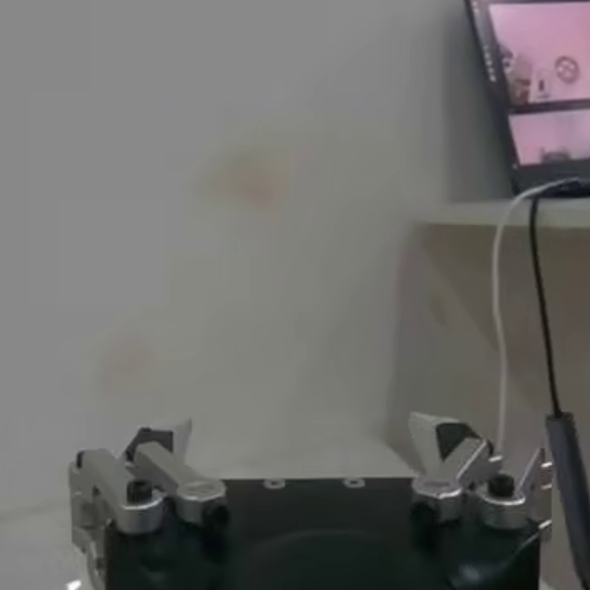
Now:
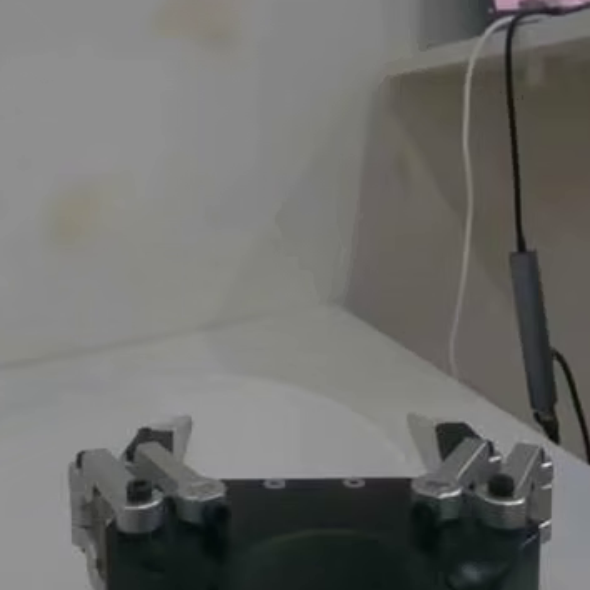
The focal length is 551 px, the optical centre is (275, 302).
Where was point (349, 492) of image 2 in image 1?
on the gripper
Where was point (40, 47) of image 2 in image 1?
[103, 218]
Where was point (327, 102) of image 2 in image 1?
[362, 249]
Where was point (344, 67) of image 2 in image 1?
[377, 217]
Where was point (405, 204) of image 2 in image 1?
[441, 338]
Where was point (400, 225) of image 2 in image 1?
[437, 359]
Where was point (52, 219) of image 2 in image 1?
[107, 368]
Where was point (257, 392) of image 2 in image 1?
hidden
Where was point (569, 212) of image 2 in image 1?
out of view
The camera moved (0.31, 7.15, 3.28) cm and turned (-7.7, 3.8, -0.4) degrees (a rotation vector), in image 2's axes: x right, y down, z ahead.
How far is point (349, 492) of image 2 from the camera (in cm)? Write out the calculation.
Match in image 1: it moves with the camera, so can't triangulate
Depth ≈ 15.8 cm
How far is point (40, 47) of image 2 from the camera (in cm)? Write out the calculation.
Match in image 1: (103, 218)
Lens distortion: small
Without the rotation = (103, 218) rotated by (7.7, -3.8, 0.4) degrees = (57, 136)
Shift in y = 136 - 47 = 89 px
Pixels from centre = 136 - 302 = -166 px
Depth = (focal length · move down - pixels from centre · move ahead) / shift = (551 · 7.15 - (-166) · 3.28) / 89 = (3939.65 - (-544.48)) / 89 = 4484.13 / 89 = 50.4 cm
